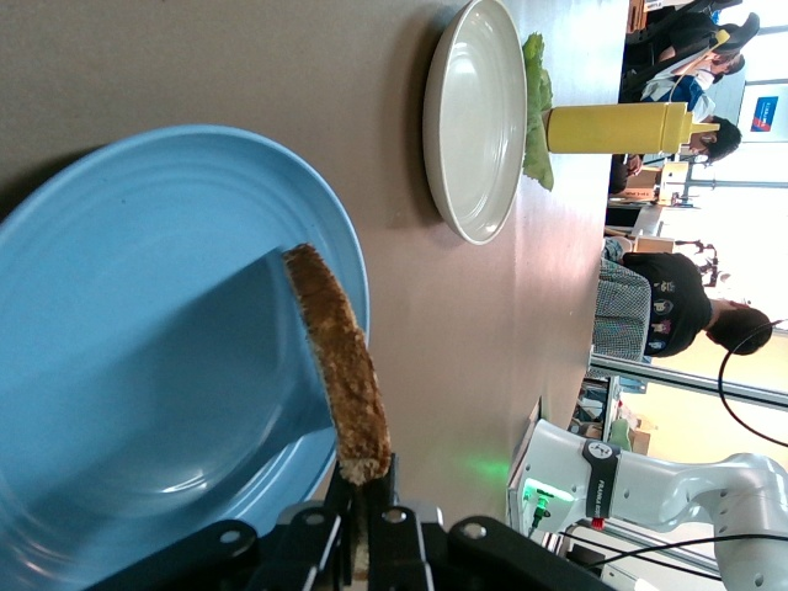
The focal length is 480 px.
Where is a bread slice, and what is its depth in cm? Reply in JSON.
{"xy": [337, 341], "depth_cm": 14.6}
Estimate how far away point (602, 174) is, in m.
1.164
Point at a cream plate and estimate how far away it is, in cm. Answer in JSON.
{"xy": [474, 101], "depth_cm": 42.6}
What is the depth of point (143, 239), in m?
0.181
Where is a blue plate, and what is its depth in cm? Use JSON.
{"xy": [165, 411], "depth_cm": 19.9}
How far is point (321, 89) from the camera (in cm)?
26.3
